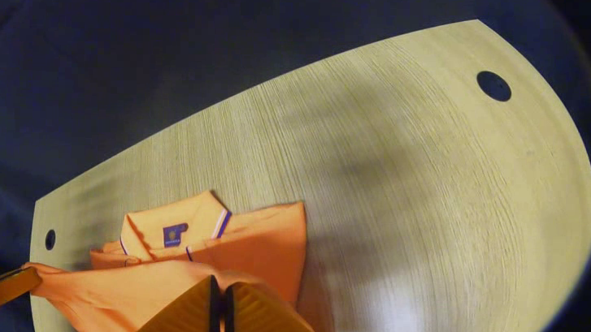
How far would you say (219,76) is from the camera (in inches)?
12.49

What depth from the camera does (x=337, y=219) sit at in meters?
0.253

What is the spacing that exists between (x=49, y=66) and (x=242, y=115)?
26.4 cm

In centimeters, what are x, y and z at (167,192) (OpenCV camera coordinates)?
(-17.0, 4.2, 31.9)

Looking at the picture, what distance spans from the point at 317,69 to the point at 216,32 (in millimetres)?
157

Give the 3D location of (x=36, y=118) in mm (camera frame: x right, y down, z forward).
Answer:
(-361, -87, 229)

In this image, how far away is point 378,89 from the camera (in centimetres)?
31.1

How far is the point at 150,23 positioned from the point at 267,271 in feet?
1.002

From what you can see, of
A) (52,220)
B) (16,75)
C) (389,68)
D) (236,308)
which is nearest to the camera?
(236,308)

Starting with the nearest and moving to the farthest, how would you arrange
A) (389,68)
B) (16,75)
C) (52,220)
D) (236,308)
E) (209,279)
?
(236,308) < (209,279) < (16,75) < (389,68) < (52,220)

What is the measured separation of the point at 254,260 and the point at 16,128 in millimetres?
421

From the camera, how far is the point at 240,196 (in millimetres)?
292

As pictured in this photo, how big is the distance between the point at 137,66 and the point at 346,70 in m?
0.270

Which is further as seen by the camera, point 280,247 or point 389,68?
point 389,68

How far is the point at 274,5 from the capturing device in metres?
0.227

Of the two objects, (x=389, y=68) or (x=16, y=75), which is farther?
(x=389, y=68)

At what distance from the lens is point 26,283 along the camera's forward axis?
12.8cm

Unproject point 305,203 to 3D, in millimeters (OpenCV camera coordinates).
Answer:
(11, 43, 269)

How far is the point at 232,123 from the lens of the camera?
1.131ft

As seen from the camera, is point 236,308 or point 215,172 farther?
point 215,172

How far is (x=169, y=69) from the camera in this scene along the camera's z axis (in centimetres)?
26.8

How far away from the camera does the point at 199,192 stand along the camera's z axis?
1.007ft

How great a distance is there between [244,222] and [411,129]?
221 mm
